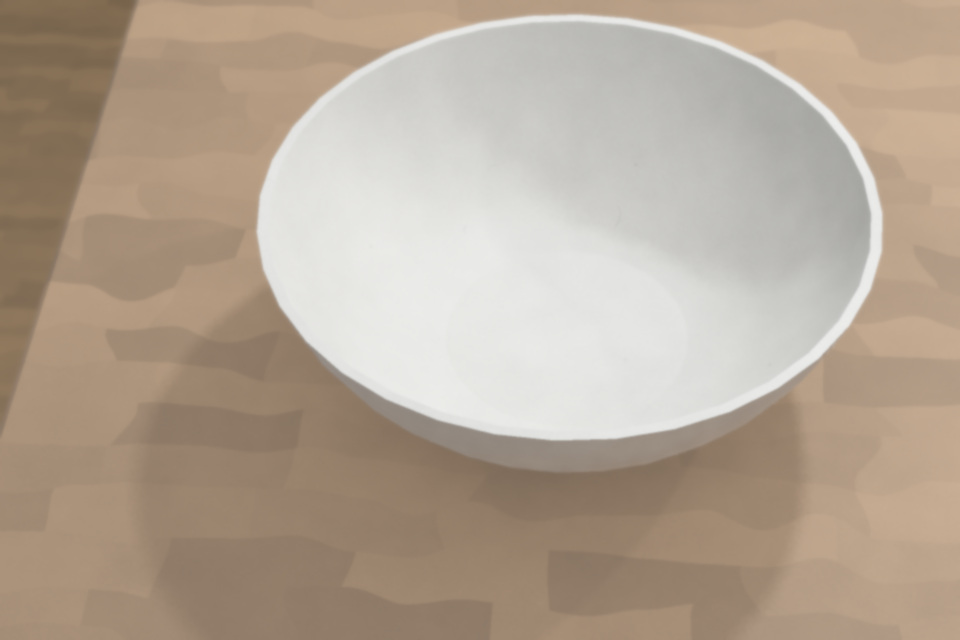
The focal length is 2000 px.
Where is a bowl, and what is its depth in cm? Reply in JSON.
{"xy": [569, 238], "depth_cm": 64.0}
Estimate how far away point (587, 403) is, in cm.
59.2
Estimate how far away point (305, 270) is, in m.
0.587
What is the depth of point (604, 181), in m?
0.644
